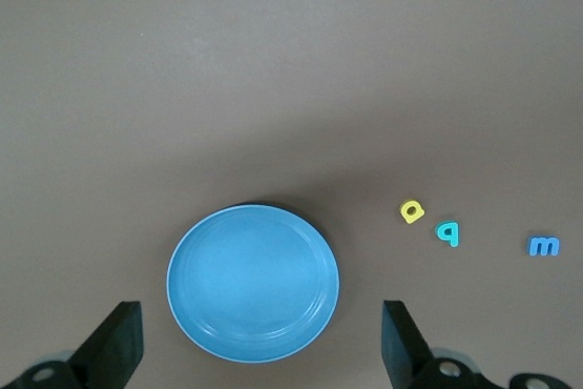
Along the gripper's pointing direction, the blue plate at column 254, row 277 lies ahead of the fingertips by 31 centimeters.
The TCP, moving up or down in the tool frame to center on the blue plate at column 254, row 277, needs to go 11 centimeters down.
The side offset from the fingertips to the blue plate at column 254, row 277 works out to 3 centimeters left.
